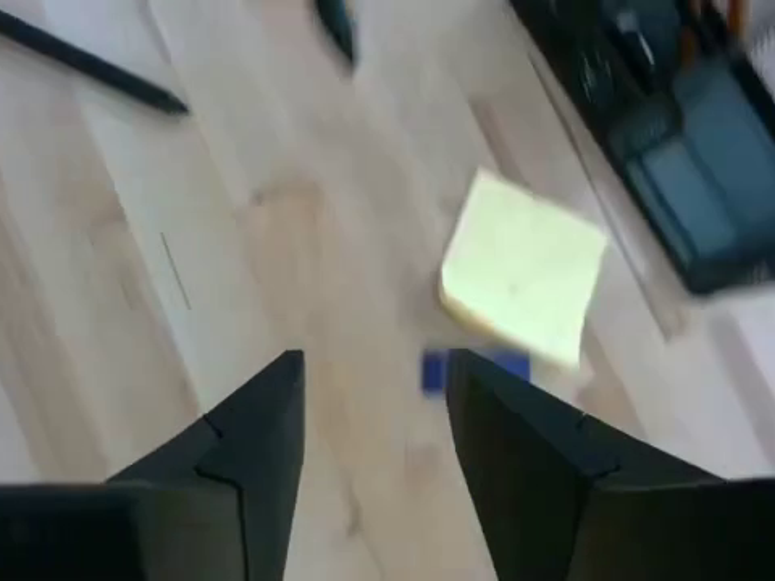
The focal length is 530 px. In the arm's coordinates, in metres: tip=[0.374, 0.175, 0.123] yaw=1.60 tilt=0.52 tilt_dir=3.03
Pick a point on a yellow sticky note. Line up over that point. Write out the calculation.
Yellow sticky note: at (527, 249)
Going straight down, the gripper lands at: (336, 372)
Gap right in the picture ≈ 0.095 m
Gap up in the picture ≈ 0.059 m
Picture right, in the arm's axes = (cos(yaw), sin(yaw)) = (cos(1.60), sin(1.60)) = (-0.029, 1.000)
Picture up, in the arm's axes = (-sin(yaw), cos(yaw)) = (-1.000, -0.029)
Move = gap right * picture right + gap up * picture up = 0.095 * (-0.029, 1.000) + 0.059 * (-1.000, -0.029) = (-0.062, 0.093) m
Goal = tip + move = (0.374, 0.175) + (-0.062, 0.093) = (0.312, 0.268) m
Length of the move = sqrt((-0.062)^2 + 0.093^2) = 0.112 m
Lined up before moving (within 0.02 m)? 0.112 >= 0.02, so no
